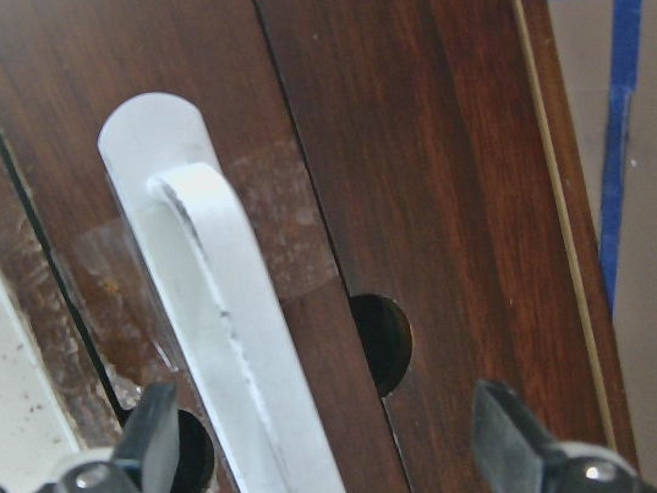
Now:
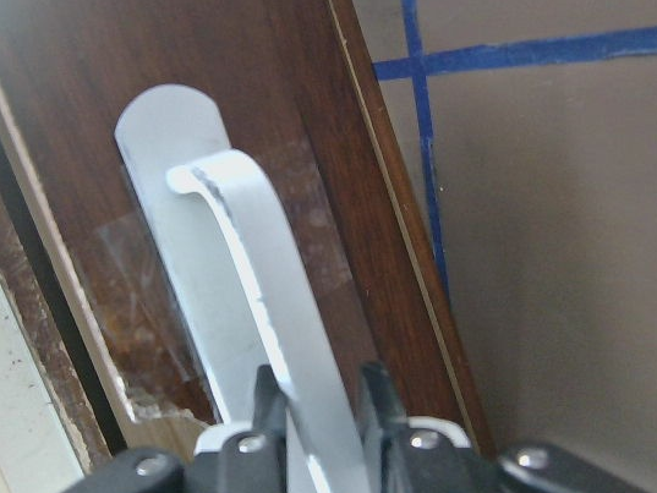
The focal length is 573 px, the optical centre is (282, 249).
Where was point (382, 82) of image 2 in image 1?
[557, 1]
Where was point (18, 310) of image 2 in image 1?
[37, 338]
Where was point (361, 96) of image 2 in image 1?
[524, 20]
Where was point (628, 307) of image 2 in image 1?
out of view
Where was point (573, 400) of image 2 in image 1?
out of view
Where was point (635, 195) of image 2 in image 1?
out of view
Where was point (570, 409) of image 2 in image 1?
out of view
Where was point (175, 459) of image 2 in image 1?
on the gripper
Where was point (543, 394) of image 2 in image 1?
out of view
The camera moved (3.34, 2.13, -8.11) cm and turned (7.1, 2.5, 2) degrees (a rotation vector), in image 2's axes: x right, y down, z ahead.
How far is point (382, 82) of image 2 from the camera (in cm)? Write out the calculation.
In image 1: (557, 1)
Lens distortion: small
Without the rotation = (557, 1) rotated by (-7.1, -2.5, -2) degrees = (509, 77)
Shift in x = 509 − 382 = 127 px
Pixels from centre = 509 − 282 = 227 px
Depth = (focal length × move right − pixels from centre × move ahead) / shift = (573 × 3.34 − 227 × (-8.11)) / 127 = (1913.82 − (-1840.97)) / 127 = 3754.79 / 127 = 29.6 cm
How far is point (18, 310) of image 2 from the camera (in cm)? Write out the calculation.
In image 1: (37, 338)
Lens distortion: small
Without the rotation = (37, 338) rotated by (-7.1, -2.5, -2) degrees = (4, 425)
Shift in y = 425 − 310 = 115 px
Pixels from centre = 425 − 249 = 176 px
Depth = (focal length × move down − pixels from centre × move ahead) / shift = (573 × 2.13 − 176 × (-8.11)) / 115 = (1220.49 − (-1427.36)) / 115 = 2647.85 / 115 = 23.0 cm
